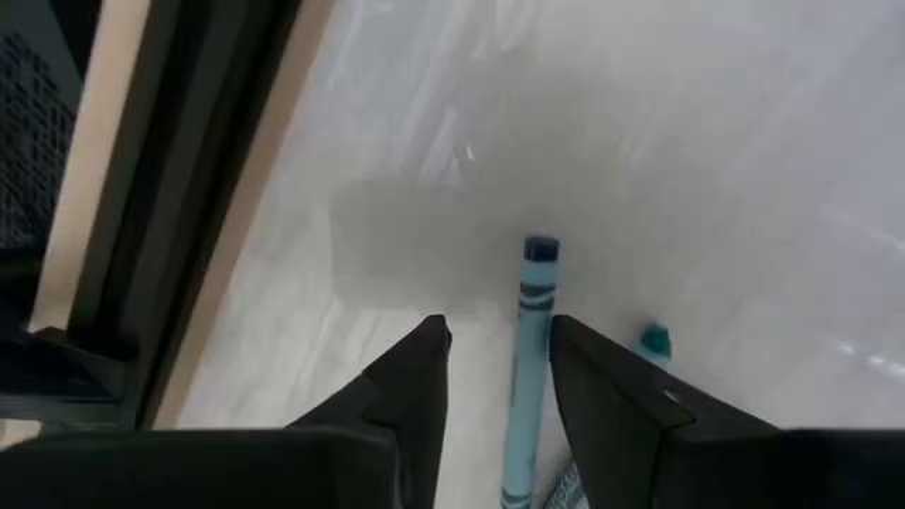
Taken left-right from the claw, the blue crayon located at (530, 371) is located 0.9 cm to the right.
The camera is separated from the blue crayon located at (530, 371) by 11.8 cm.
